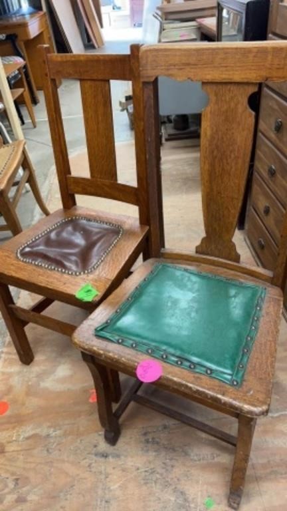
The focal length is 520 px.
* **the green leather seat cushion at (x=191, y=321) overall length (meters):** 0.330
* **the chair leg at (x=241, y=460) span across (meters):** 0.032
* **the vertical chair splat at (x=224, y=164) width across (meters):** 0.113
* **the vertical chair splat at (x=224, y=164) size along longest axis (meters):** 0.419
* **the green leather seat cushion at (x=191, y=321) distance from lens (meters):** 1.188
